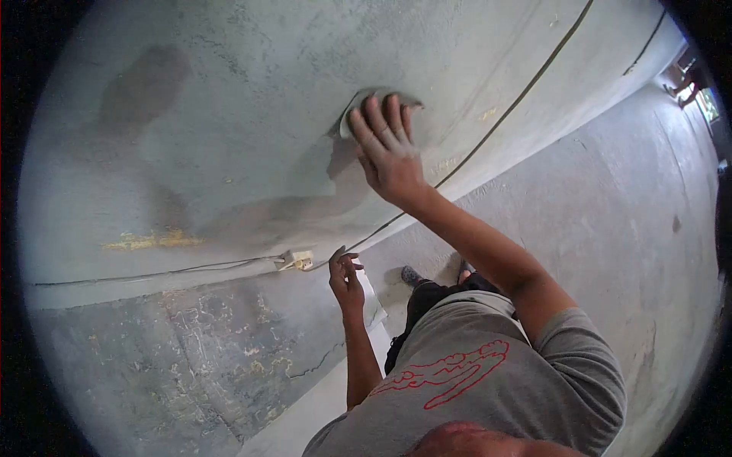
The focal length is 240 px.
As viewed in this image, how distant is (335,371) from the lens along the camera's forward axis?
0.82 meters

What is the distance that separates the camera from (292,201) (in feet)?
1.38

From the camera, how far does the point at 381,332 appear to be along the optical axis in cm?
134.4

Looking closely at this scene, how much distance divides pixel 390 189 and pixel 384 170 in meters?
0.03

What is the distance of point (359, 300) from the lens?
1.561 feet

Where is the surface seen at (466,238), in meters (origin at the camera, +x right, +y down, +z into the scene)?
(0.139, 0.019, 0.343)

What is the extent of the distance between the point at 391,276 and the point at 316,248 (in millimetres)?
822

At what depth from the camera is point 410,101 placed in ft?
0.91

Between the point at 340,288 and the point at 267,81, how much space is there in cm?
40.9

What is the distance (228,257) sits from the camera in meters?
0.48

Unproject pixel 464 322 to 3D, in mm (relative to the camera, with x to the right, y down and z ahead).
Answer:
(159, 173, 376)

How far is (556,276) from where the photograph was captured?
1136 millimetres

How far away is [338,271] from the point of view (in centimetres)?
48.2

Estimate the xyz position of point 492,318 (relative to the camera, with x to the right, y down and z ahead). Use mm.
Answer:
(211, 167, 366)

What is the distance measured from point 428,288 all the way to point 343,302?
17.57 inches

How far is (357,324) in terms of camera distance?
0.47 m

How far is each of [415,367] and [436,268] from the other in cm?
118.3

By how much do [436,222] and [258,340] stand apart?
26.84 inches
